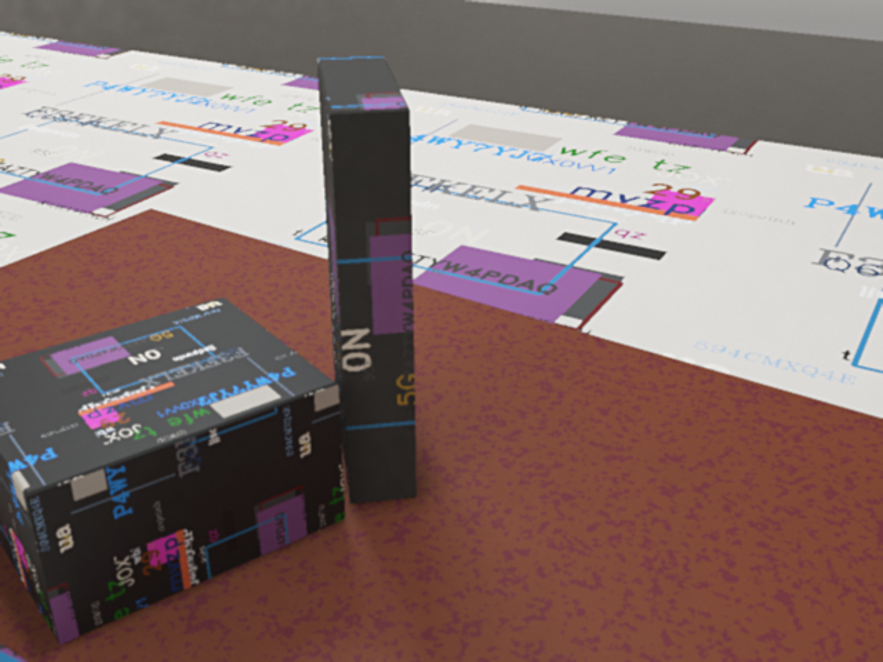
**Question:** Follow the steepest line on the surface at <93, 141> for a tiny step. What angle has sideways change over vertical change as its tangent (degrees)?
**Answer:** 90

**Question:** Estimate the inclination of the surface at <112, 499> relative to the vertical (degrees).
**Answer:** 0

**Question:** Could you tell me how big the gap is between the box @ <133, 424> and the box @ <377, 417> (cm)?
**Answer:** 0.6

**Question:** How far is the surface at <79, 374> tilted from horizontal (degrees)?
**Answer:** 0

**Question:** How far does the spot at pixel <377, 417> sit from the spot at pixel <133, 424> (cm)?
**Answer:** 8.8

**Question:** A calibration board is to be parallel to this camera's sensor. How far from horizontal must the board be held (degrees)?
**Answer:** 62

